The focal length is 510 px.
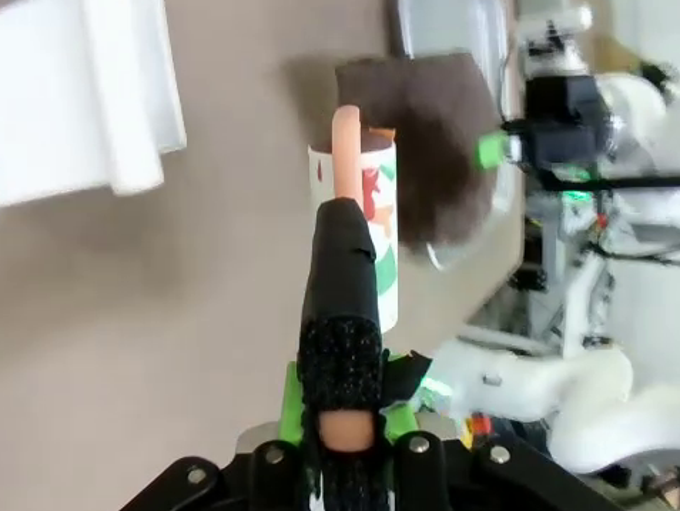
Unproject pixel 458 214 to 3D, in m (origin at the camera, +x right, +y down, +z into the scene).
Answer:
(0.098, -0.034, 0.418)

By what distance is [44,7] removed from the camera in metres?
0.206

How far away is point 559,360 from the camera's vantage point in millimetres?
847

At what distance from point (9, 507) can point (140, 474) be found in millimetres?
108

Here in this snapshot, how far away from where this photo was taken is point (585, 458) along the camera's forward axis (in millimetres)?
736

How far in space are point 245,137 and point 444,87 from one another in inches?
6.22

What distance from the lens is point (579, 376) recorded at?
0.819 meters

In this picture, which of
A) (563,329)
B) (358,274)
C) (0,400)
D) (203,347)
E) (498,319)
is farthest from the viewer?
(498,319)

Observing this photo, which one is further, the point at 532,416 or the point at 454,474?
the point at 532,416

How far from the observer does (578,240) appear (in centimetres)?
203.3

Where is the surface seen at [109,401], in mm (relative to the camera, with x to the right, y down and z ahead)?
(-159, 100, 320)

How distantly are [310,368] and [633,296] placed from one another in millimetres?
3757

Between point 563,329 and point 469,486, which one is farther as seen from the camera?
point 563,329

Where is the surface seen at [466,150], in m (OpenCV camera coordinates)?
(0.100, -0.083, 0.391)

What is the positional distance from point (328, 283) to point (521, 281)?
1.993m

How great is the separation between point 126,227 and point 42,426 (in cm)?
14.2

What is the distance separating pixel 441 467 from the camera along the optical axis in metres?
0.101

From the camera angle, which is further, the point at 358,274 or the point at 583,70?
the point at 583,70

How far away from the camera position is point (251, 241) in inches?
16.17

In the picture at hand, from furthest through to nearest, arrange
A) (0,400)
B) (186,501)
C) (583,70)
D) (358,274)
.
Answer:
1. (583,70)
2. (0,400)
3. (358,274)
4. (186,501)

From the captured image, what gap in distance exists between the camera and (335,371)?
12.5 centimetres

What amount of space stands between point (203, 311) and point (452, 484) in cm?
30.7

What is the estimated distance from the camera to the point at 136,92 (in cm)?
21.6
